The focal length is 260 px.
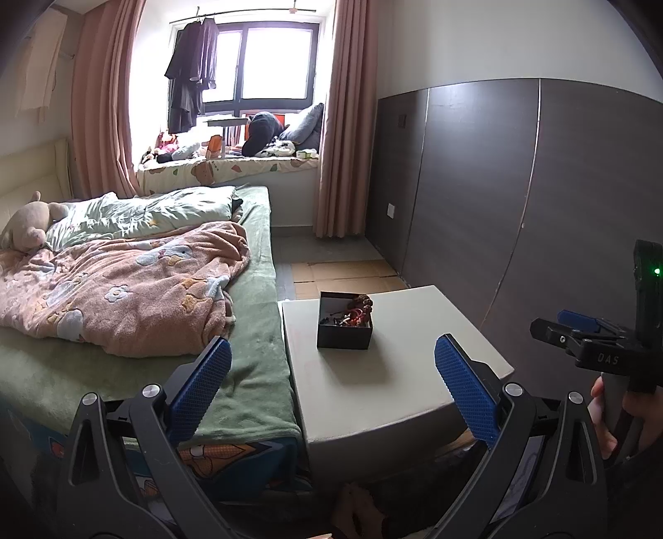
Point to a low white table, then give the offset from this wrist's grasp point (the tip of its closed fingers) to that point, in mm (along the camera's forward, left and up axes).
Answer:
(406, 373), offset (313, -143, -173)

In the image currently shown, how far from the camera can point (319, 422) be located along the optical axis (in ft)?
1.127

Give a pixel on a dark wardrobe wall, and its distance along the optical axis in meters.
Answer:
(518, 187), 0.716 meters

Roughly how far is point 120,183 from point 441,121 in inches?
91.23

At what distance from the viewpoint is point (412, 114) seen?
132.4 cm

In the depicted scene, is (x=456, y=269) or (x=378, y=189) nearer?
(x=456, y=269)

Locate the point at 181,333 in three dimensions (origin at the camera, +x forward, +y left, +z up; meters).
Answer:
(0.416, 0.289, -0.130)

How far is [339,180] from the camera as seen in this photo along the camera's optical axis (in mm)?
1876

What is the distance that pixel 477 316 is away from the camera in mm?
967

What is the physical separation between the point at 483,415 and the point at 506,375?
49.8 centimetres

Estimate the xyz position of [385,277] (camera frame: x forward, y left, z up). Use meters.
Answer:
(1.656, -0.357, -0.078)

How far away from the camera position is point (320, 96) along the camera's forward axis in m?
2.137

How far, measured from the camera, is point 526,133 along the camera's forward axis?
0.617m

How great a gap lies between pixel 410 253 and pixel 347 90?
1.257 meters

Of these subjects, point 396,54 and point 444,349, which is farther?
point 396,54

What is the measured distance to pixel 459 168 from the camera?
102.8cm

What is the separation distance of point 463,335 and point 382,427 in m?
0.316

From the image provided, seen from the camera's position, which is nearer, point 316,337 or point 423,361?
point 423,361

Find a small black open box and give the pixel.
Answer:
[345, 321]

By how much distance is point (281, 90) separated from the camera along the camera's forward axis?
2.352 m

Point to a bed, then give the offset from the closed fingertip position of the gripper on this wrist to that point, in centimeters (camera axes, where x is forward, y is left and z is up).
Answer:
(259, 345), offset (35.7, 14.8, -12.9)
